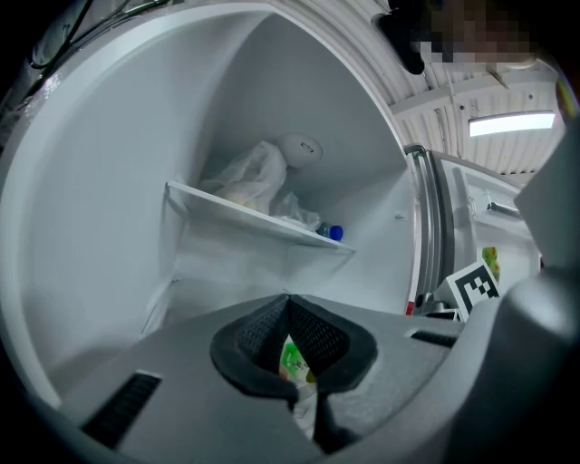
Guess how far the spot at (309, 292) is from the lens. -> 43.1 centimetres.
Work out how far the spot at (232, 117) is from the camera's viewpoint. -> 23.0 centimetres.
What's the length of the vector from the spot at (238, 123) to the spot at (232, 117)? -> 2.1 centimetres.
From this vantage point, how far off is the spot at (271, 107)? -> 20.6 centimetres.
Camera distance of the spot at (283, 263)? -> 54.1 centimetres.
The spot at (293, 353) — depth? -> 28.8 centimetres.
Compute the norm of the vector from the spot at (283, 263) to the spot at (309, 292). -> 16.2 centimetres.
